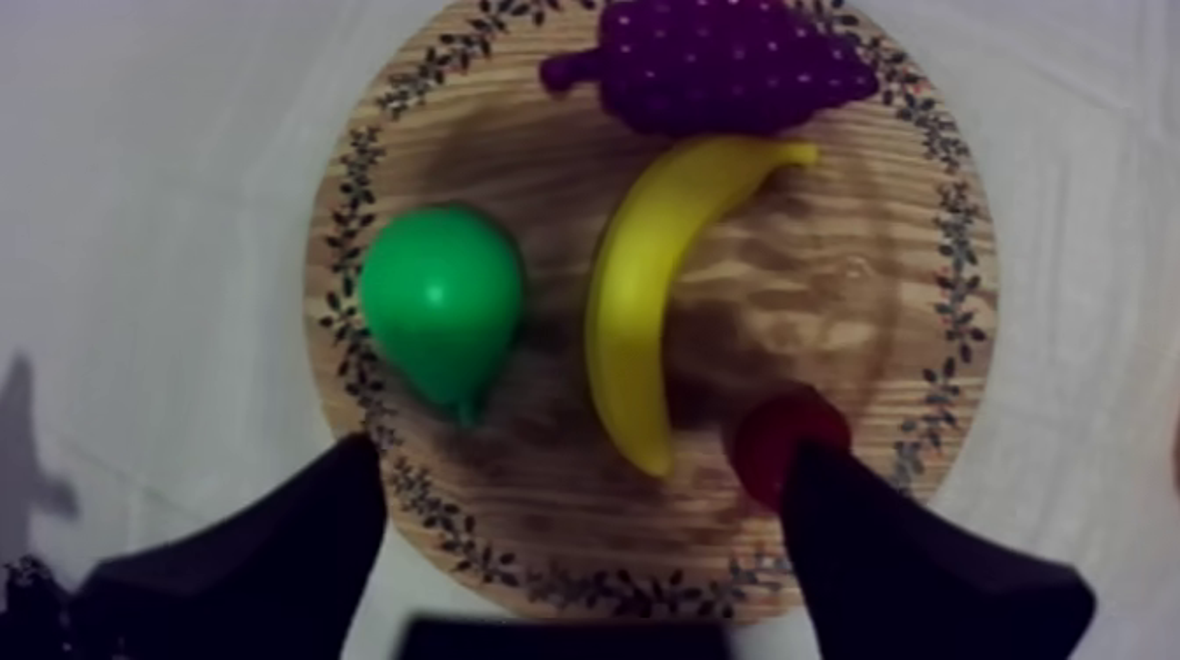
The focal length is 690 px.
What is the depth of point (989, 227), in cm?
26.1
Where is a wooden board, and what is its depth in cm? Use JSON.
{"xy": [833, 297], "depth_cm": 27.7}
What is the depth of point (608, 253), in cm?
25.2
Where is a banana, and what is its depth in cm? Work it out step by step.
Position in the image: (706, 174)
Edges: (604, 422), (738, 138)
Size in pixels = sqrt((738 - 604)^2 + (422 - 138)^2) = 314 px
Real size ≈ 12.2 cm
Depth = focal length * real size / size in pixels = 690 * 12.2 / 314 = 26.8 cm
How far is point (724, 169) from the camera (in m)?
0.252
